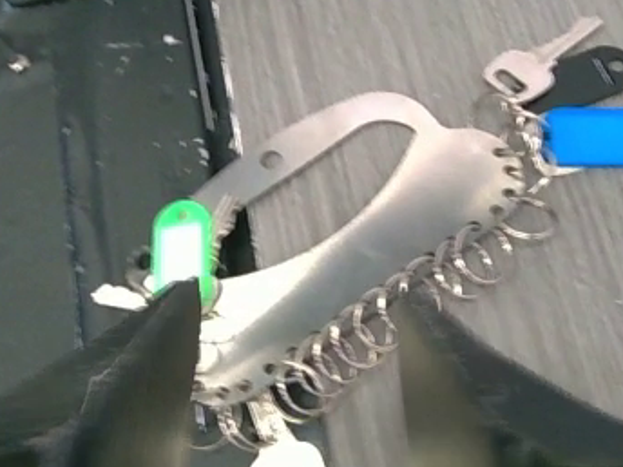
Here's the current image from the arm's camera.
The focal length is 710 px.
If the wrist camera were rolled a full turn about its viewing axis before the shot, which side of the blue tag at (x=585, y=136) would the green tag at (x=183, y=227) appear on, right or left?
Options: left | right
left
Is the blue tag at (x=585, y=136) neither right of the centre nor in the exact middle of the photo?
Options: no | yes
no
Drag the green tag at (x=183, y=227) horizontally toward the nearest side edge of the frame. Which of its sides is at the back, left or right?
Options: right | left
right
